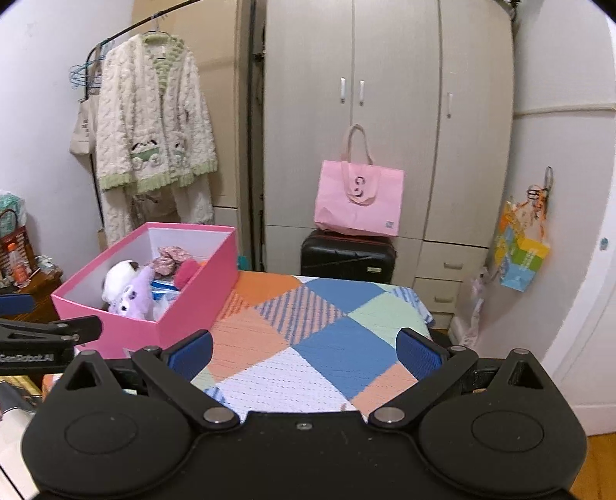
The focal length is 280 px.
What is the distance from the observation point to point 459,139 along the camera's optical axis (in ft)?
3.27

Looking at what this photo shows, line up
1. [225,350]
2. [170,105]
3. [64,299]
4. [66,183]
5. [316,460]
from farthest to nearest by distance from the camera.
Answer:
[66,183] → [170,105] → [225,350] → [64,299] → [316,460]

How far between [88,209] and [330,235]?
1.32 meters

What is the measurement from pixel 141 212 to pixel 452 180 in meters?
1.59

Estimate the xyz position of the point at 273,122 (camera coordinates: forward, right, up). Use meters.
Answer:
(1.092, -0.137, 0.522)

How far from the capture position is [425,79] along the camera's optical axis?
3.029 ft

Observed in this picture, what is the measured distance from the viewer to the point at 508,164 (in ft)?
3.33

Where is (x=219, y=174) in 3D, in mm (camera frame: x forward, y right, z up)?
(1334, -429, 371)

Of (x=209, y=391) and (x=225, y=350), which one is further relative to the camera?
(x=225, y=350)

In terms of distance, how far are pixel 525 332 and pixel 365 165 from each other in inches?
33.52

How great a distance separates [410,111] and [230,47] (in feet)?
2.79

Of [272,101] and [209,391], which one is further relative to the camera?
[272,101]

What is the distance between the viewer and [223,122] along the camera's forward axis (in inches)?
47.68

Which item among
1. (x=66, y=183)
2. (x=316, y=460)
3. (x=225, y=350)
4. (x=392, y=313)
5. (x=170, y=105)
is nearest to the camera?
(x=316, y=460)

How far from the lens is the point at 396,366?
1.215 feet

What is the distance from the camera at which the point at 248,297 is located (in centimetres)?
51.1

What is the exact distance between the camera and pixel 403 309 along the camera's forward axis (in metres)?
0.50

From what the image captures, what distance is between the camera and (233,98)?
45.64 inches

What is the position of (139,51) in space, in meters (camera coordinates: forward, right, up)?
(0.737, -0.608, 0.746)

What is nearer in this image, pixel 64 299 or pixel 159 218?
pixel 64 299

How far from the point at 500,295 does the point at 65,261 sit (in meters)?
2.12

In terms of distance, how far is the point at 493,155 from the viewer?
3.250ft

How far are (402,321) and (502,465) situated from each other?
18.19 inches
